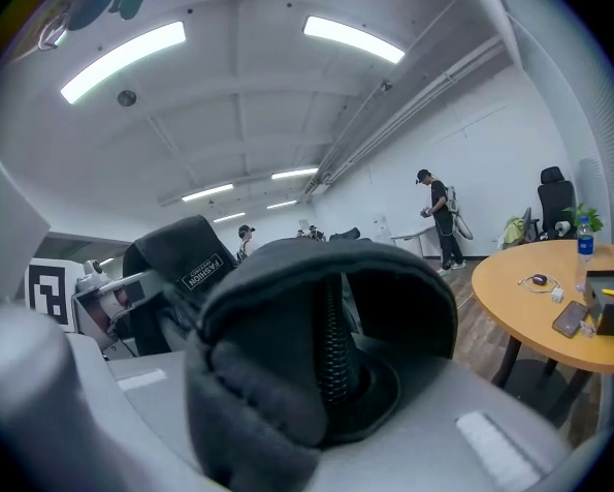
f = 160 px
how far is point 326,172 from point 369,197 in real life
171.1 centimeters

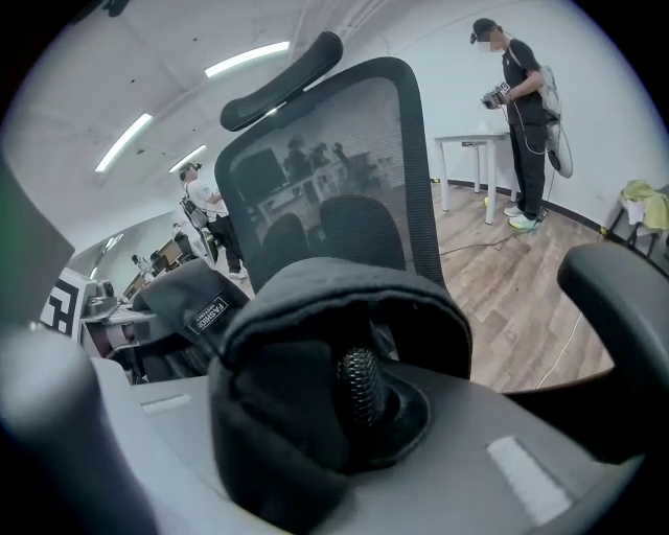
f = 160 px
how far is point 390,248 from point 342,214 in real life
10.2 centimeters

